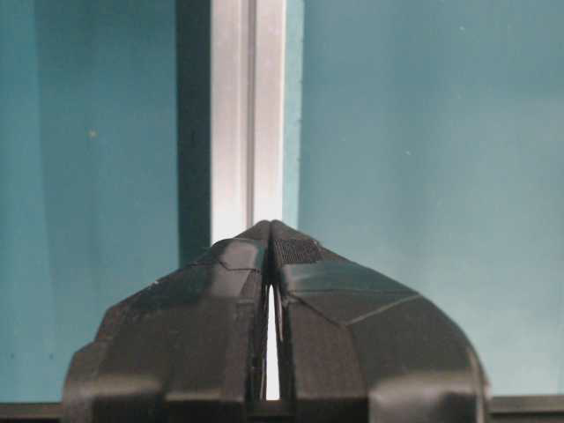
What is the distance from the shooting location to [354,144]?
27.4 centimetres

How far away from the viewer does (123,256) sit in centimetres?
28.5

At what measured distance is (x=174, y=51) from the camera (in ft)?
0.88

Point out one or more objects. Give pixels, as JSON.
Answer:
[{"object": "rail", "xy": [248, 106]}]

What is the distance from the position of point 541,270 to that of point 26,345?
0.27 m

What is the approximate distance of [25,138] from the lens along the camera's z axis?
272 millimetres

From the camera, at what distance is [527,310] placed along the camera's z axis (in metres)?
0.29

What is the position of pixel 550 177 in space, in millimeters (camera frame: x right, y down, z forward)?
(138, -15, 276)

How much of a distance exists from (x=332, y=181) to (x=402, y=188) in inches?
1.37

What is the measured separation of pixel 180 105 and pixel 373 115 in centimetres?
9.3

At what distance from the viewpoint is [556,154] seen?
10.78 inches

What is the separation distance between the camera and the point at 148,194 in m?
0.28

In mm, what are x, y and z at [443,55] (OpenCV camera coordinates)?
(82, -73, 268)

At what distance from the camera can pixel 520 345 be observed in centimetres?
29.4

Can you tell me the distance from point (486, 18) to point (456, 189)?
83 mm
